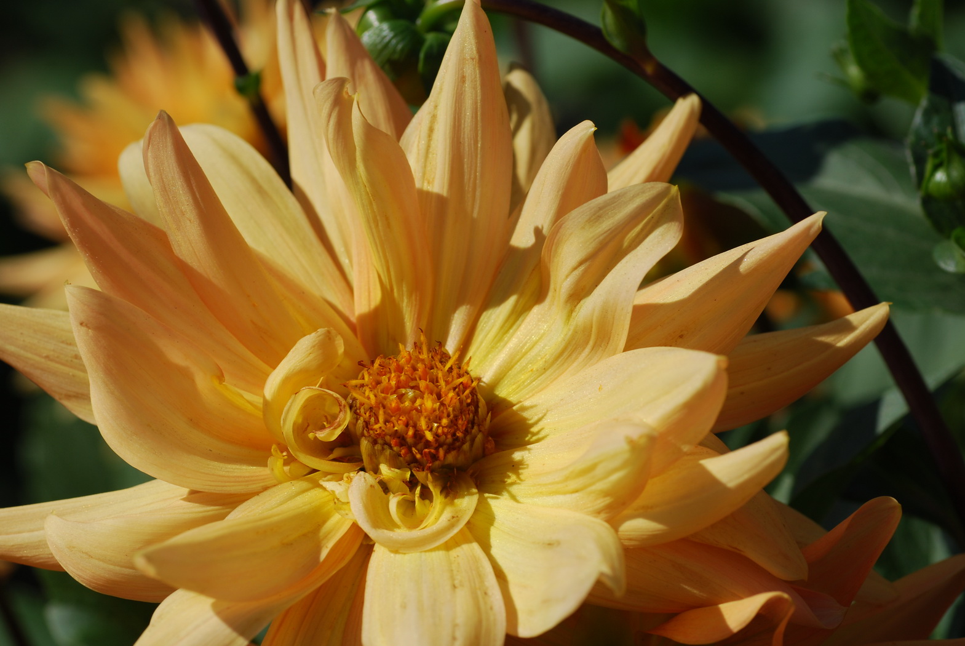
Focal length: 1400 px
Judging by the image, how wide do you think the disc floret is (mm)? about 20mm
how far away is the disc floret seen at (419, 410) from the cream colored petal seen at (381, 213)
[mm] about 26mm
